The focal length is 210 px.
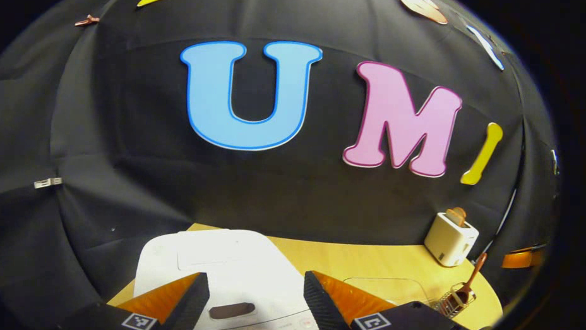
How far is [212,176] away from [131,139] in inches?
11.16

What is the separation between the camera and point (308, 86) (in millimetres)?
432

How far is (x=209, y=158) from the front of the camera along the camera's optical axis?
490 millimetres

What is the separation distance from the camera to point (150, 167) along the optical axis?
0.49 m

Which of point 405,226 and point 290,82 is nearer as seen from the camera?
point 290,82

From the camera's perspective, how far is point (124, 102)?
401 mm

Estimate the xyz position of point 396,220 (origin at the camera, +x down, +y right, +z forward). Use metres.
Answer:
(0.201, 0.364, 0.607)

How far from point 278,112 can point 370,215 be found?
0.44 metres

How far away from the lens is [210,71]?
0.40m

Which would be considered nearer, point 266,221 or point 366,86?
point 366,86

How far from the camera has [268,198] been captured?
55.4cm

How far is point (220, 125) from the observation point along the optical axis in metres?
0.45

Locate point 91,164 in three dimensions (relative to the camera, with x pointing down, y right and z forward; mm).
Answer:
(-29, -630, 402)

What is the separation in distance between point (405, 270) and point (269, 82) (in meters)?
0.71

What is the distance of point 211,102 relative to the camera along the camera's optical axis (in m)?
0.42

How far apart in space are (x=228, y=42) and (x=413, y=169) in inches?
23.65

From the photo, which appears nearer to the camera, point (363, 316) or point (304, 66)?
point (363, 316)

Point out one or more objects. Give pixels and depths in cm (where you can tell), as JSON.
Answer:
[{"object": "rice cooker", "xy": [225, 282]}, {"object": "bench", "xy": [358, 256], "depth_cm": 58.6}]
